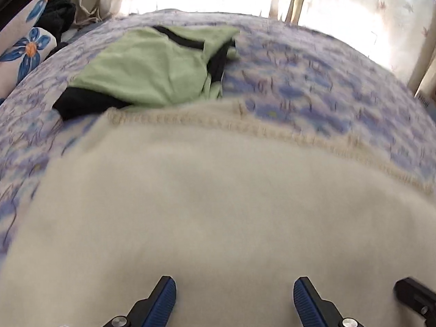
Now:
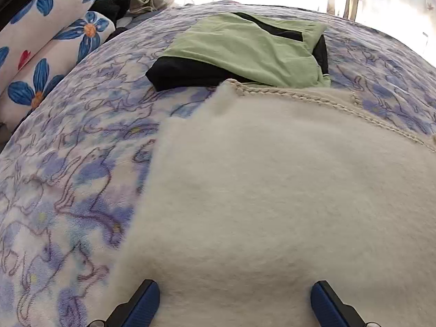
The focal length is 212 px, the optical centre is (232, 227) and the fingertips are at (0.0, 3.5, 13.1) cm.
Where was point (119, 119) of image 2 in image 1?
[29, 155]
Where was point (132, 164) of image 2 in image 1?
[29, 202]
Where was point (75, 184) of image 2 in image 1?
out of view
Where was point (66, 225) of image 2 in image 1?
out of view
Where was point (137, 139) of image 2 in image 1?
[37, 177]
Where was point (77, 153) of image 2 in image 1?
out of view
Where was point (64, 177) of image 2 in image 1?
out of view
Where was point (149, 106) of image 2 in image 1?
[51, 141]
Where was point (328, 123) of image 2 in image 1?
[186, 142]
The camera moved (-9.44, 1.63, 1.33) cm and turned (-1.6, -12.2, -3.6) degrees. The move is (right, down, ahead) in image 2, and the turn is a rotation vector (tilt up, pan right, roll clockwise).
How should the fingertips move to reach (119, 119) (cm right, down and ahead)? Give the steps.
Match in image 1: (29, 155)
Lens distortion: too large to triangulate
Depth ≈ 23.5 cm
Right of the camera ≈ -15.6 cm
Down from the camera ≈ -14.8 cm
From the fingertips = (right, down, depth) − fingertips = (-15.6, -14.8, 23.5) − (0.0, 3.5, 13.1) = (-15.6, -18.3, 10.4) cm
Between the fingers? no
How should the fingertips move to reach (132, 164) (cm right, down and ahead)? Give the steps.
Match in image 1: (29, 202)
Lens distortion: too large to triangulate
Depth ≈ 19.4 cm
Right of the camera ≈ -10.3 cm
Down from the camera ≈ -6.4 cm
From the fingertips = (right, down, depth) − fingertips = (-10.3, -6.4, 19.4) − (0.0, 3.5, 13.1) = (-10.3, -9.9, 6.3) cm
Between the fingers? no
